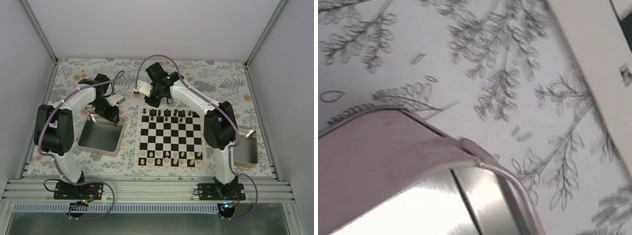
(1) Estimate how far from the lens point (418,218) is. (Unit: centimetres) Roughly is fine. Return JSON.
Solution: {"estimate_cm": 16}
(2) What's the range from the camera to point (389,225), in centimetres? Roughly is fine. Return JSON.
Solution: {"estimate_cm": 15}
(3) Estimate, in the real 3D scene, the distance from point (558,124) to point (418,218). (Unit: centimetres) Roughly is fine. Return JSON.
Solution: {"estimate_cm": 6}
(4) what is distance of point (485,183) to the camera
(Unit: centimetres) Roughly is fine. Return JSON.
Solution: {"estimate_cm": 17}
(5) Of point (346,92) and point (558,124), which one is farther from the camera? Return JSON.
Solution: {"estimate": "point (558,124)"}
